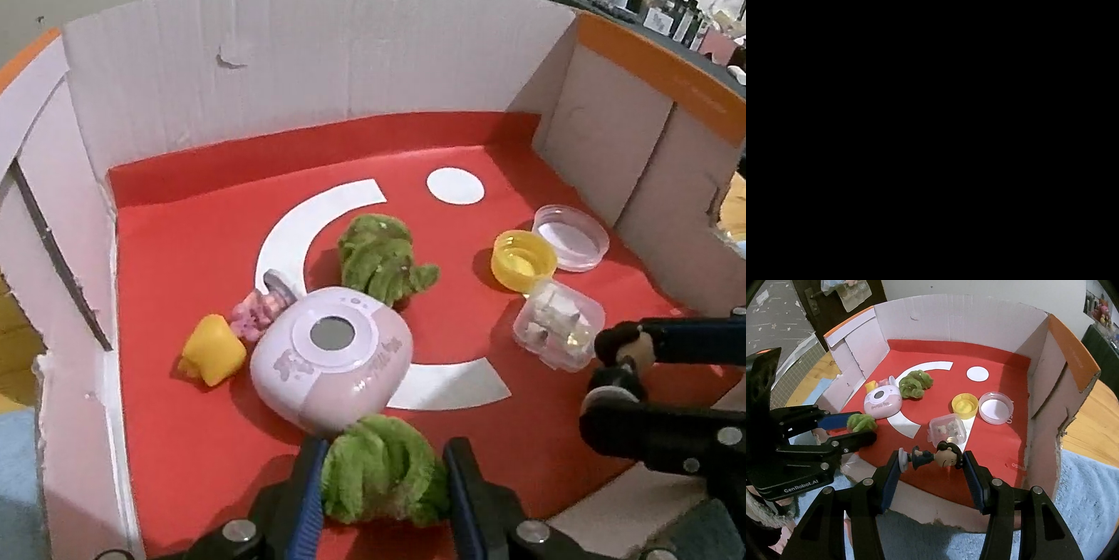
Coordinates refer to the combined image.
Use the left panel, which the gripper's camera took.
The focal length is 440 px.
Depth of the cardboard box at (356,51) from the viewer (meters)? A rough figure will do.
0.18

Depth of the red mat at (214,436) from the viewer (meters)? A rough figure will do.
0.14

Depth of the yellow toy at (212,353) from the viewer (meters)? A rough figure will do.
0.14

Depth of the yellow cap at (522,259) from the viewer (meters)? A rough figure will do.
0.19

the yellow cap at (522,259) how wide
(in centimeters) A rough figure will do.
3

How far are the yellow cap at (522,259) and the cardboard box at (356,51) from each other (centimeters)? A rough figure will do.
13

